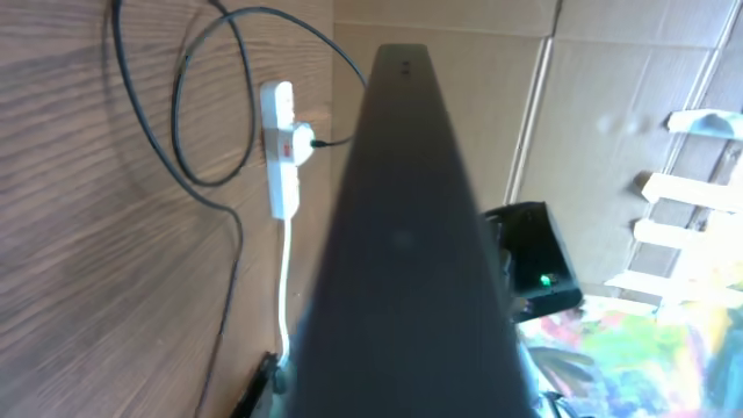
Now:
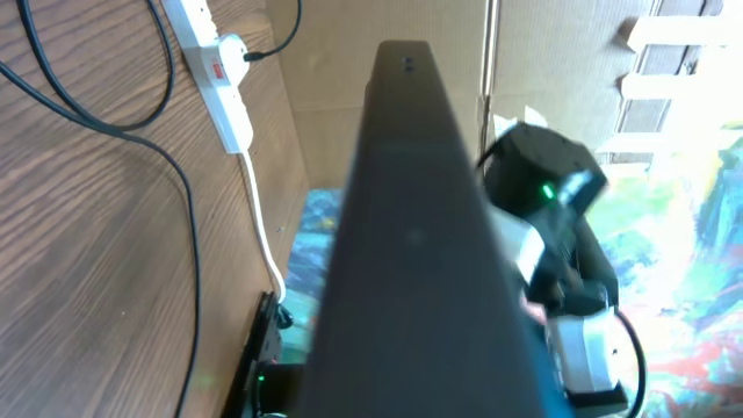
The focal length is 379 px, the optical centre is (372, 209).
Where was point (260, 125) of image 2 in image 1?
[304, 200]
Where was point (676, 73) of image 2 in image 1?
[686, 227]
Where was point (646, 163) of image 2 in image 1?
[653, 305]
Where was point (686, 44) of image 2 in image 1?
[696, 204]
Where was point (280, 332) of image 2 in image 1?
[273, 396]
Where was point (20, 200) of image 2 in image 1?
[126, 228]
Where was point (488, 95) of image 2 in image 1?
hidden
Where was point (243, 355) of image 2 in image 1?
[234, 412]
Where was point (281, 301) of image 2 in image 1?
[280, 363]
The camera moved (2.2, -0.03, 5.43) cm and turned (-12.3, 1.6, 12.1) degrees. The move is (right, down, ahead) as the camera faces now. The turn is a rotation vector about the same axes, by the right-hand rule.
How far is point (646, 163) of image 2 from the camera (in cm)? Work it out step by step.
Same point in image 1: (653, 305)
Lens distortion: small
Corrected for the turn = (653, 305) rotated by (12.3, -1.6, -12.1) degrees = (638, 164)
Shift in x = 638 - 646 = -8 px, too small to triangulate
Depth ~ 92.1 cm
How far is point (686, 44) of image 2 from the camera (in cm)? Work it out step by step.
Same point in image 1: (696, 204)
Lens distortion: small
Corrected for the turn = (696, 204) rotated by (12.3, -1.6, -12.1) degrees = (675, 53)
Shift in x = 675 - 686 = -11 px
Pixels from centre = 675 - 372 = 303 px
Depth = (focal length * move right - pixels from centre * move ahead) / shift = (379 * 2.2 - 303 * 5.43) / (-11) = (833.8 - 1645.29) / (-11) = -811.49 / (-11) = 73.8 cm
